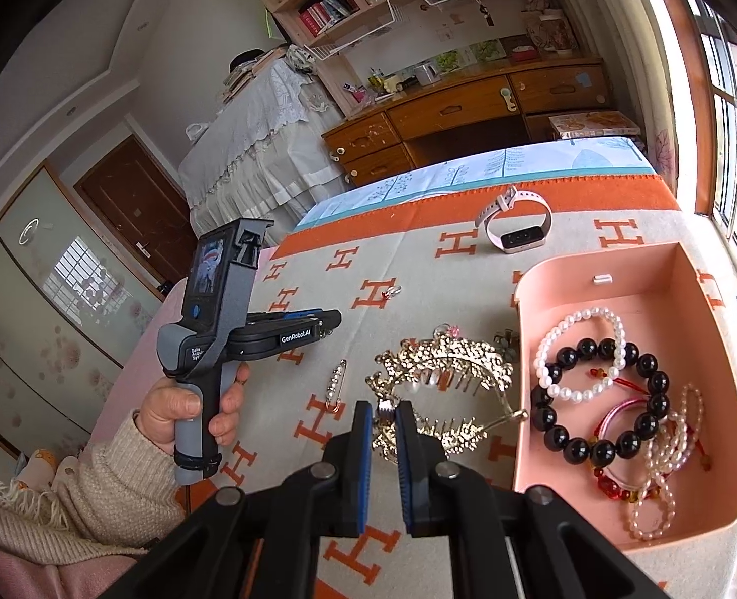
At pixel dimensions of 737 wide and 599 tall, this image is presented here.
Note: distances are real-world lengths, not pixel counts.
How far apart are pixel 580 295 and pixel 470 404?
0.115 meters

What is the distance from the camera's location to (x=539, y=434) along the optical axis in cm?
14.9

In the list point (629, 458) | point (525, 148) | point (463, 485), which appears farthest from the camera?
point (525, 148)

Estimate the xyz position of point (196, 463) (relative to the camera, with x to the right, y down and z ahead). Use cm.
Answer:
(-14.5, 13.1, 19.9)

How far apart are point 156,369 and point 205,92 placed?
1806 mm

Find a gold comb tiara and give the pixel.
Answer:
(442,380)

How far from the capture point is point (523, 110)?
0.805 m

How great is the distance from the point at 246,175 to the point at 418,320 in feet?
5.402

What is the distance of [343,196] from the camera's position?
2.113ft

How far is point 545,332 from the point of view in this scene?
191 mm

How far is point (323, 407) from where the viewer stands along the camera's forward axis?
26.3 cm

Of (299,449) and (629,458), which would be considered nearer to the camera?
(629,458)

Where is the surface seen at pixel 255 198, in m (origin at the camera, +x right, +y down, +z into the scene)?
(-0.641, -0.581, 1.608)

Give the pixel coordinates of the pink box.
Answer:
(703,365)

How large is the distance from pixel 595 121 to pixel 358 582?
1.015 m

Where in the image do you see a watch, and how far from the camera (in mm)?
(517, 225), 292 mm

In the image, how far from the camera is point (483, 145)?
1.095 m

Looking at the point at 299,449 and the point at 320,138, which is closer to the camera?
the point at 299,449

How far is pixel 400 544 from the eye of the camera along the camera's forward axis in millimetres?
147

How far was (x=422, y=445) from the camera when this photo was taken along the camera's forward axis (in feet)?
0.289
